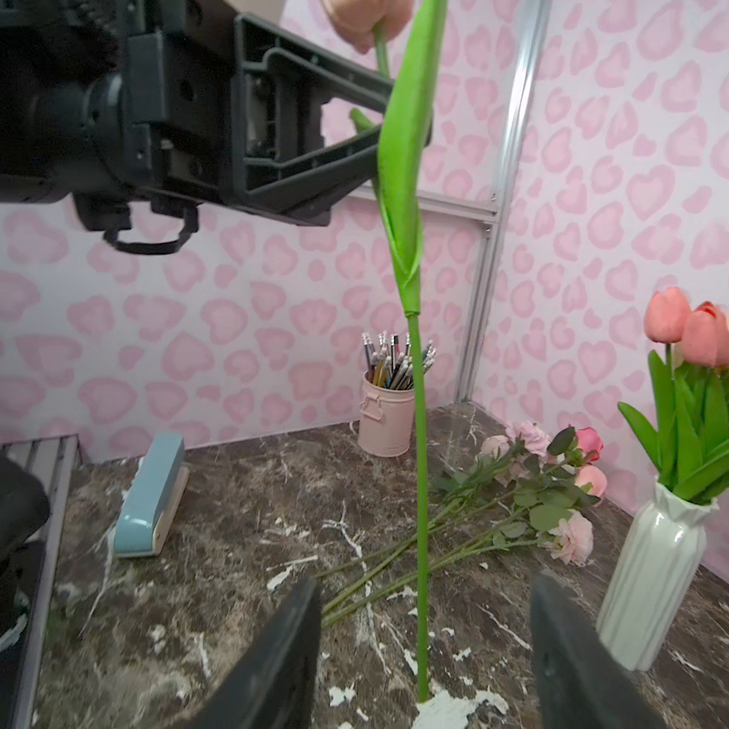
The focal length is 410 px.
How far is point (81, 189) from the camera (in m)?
0.213
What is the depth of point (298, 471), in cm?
61.0
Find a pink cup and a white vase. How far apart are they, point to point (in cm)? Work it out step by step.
Pink cup: pixel (388, 406), depth ≈ 64.8 cm
White vase: pixel (664, 548), depth ≈ 36.3 cm
Offset in the image plane ≈ 28.5 cm
Depth offset = 64.8 − 36.3 = 28.5 cm
Total distance = √(offset in the image plane² + depth offset²) = √(28.5² + 28.5²) = 40.3 cm
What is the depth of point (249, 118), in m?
0.162
